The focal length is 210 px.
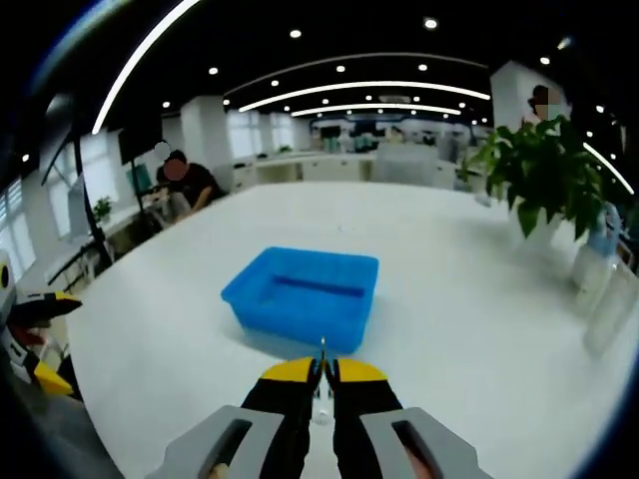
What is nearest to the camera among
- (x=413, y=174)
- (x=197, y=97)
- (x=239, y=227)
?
(x=239, y=227)

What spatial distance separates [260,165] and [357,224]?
2.901m

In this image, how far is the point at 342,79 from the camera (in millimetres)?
3221

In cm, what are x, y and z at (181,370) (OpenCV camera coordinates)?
(-17.4, 14.4, 18.7)

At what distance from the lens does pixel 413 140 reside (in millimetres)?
4242

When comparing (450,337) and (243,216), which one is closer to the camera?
(450,337)

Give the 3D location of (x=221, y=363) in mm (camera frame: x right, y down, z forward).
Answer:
(-119, 130, 203)

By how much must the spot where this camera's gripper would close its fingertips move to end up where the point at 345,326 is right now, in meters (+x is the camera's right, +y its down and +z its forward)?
(0.018, 0.007, 0.062)

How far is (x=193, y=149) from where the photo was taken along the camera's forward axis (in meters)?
2.886

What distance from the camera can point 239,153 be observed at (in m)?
4.416

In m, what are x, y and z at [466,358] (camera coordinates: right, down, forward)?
(0.164, 0.120, 0.177)

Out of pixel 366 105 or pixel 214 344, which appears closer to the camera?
pixel 214 344

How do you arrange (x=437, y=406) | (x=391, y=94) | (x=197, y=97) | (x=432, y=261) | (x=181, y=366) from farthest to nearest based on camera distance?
(x=391, y=94)
(x=197, y=97)
(x=432, y=261)
(x=181, y=366)
(x=437, y=406)

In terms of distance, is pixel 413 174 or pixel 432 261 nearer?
pixel 432 261

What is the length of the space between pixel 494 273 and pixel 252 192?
1047 mm

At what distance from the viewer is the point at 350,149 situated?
15.680 ft

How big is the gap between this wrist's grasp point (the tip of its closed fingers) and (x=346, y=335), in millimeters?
76

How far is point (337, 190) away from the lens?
0.863 meters

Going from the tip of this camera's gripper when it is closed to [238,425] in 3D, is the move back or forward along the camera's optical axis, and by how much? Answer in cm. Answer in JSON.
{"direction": "back", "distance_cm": 7.9}

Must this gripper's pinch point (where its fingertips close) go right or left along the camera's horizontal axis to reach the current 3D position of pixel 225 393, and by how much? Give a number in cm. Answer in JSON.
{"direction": "left", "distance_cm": 10.7}

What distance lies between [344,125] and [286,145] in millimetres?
1605

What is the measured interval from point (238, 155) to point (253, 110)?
4.358 feet

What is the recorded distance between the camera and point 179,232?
24.71 inches

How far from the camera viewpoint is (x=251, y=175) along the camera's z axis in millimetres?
2889

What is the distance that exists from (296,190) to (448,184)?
6.940 ft

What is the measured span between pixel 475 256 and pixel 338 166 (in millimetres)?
2402

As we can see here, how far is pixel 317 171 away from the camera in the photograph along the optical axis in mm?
2624
